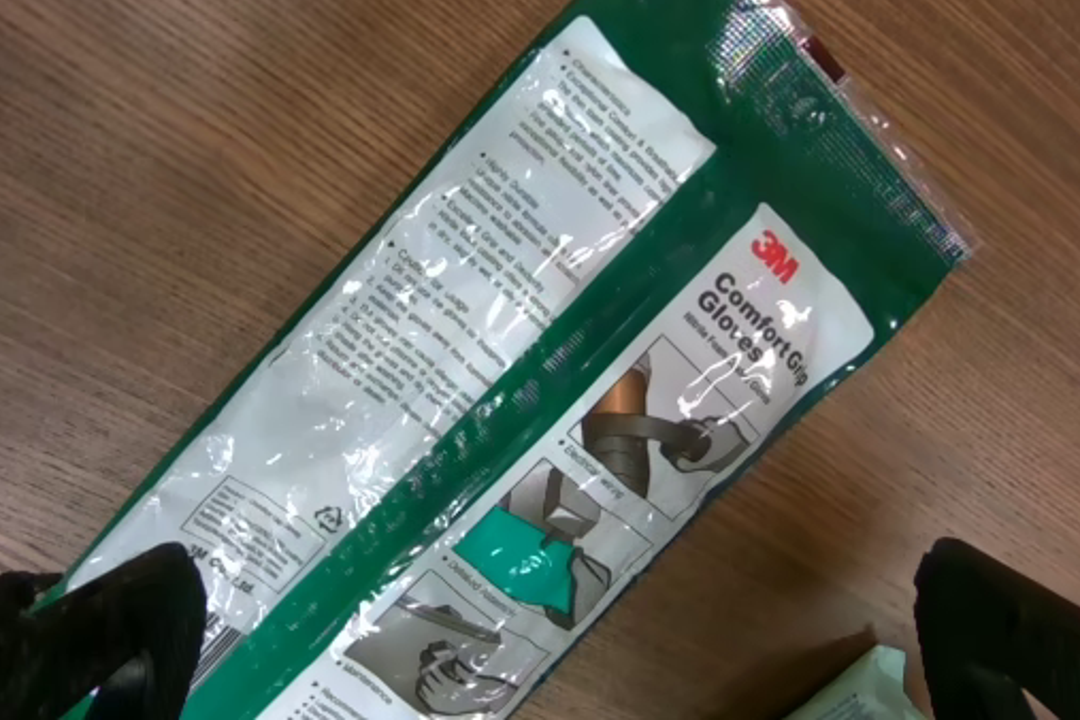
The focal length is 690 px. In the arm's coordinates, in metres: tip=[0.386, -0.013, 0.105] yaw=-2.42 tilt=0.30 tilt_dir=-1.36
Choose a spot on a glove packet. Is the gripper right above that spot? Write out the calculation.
Glove packet: at (520, 358)
Spot straight below the gripper: (509, 388)
Gap right in the picture ~ 0.003 m
Gap up in the picture ~ 0.008 m
Picture right, in the arm's axes = (cos(yaw), sin(yaw)) = (cos(-2.42), sin(-2.42)) = (-0.751, -0.661)
Picture up, in the arm's axes = (-sin(yaw), cos(yaw)) = (0.661, -0.751)
Move = gap right * picture right + gap up * picture up = 0.003 * (-0.751, -0.661) + 0.008 * (0.661, -0.751) = (0.003, -0.008) m
Target = tip + move = (0.386, -0.013) + (0.003, -0.008) = (0.389, -0.021) m
Distance to move = sqrt(0.003**2 + (-0.008)**2) = 0.009 m
Lined up (within 0.02 m)? 0.009 < 0.02, so yes
